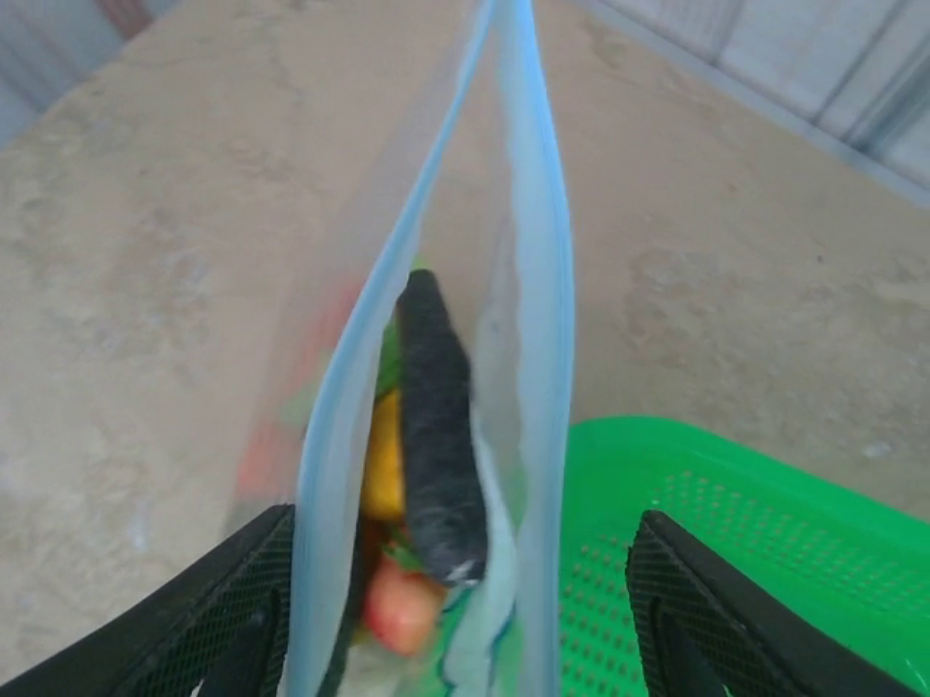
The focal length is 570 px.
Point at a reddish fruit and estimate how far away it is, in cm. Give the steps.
Position in the image: (401, 601)
Endpoints: (368, 594), (434, 625)
Span in the image = √((434 − 368)² + (625 − 594)²) = 73 px
Actual span ≈ 3.3 cm
Distance from the camera = focal length × actual span ÷ span in the image = 570 × 3.3 ÷ 73 = 25.8 cm
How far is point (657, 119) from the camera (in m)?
0.410
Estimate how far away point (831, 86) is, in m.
0.389
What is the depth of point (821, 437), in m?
0.330
